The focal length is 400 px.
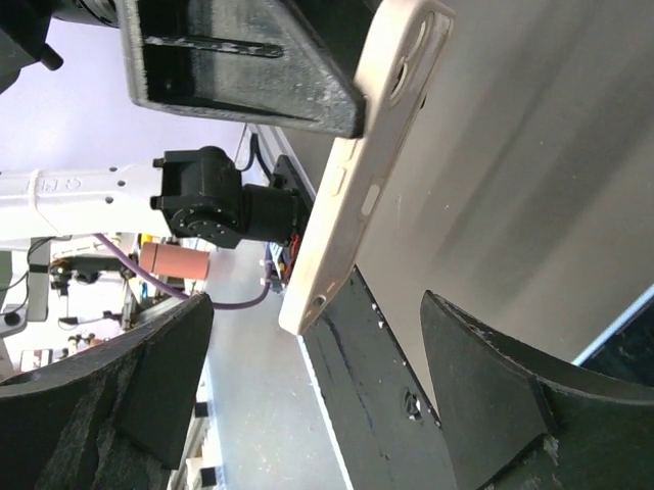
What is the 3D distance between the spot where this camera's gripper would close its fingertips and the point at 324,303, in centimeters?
3.8

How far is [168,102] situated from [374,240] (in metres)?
0.223

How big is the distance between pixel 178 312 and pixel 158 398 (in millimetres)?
28

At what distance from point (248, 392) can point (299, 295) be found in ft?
1.451

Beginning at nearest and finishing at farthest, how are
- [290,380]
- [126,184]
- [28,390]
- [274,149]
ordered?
1. [28,390]
2. [126,184]
3. [290,380]
4. [274,149]

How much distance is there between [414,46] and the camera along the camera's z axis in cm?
12.7

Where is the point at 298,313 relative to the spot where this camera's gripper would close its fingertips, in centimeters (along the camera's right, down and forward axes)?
(-0.9, 0.9, 2.8)

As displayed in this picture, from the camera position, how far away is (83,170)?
1.242ft

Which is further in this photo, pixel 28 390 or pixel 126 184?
pixel 126 184

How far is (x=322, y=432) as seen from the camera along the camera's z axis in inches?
14.82

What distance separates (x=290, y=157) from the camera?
0.516 m

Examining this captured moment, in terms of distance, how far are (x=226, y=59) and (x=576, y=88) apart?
0.171 meters

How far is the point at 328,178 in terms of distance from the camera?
0.149 metres

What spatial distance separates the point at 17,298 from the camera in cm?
73.3

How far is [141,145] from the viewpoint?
0.667 meters

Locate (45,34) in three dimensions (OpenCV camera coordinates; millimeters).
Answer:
(-155, -118, 218)

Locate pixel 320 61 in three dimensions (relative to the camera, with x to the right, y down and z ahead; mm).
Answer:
(-2, -59, 127)

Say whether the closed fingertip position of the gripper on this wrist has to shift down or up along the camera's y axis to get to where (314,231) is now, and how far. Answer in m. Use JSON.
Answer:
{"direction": "up", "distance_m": 0.027}

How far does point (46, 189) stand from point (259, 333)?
11.94 inches

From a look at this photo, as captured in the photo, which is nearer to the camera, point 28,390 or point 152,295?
point 28,390

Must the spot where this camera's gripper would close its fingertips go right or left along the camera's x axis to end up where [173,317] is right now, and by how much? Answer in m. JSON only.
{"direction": "left", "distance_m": 0.040}

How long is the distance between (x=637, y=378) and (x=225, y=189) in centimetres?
34.0

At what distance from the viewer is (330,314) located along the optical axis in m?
0.384

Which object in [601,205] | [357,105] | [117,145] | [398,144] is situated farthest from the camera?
[117,145]

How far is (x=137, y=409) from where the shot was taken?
0.089 metres

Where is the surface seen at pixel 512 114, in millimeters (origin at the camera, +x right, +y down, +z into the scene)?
(107, -77, 230)

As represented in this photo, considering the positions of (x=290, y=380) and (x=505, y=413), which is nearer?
(x=505, y=413)
